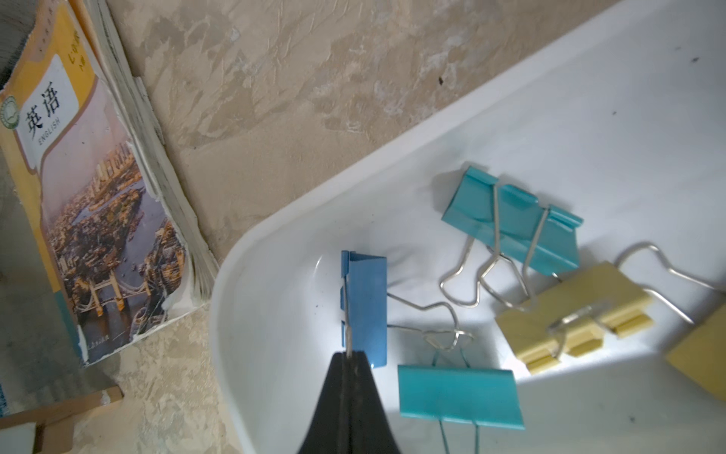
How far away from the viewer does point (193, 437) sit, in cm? about 20.0 cm
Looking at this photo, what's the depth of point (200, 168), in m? about 0.163 m
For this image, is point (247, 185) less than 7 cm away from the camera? no
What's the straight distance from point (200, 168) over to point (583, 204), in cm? about 20.2 cm
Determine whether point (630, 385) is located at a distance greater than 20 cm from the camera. no
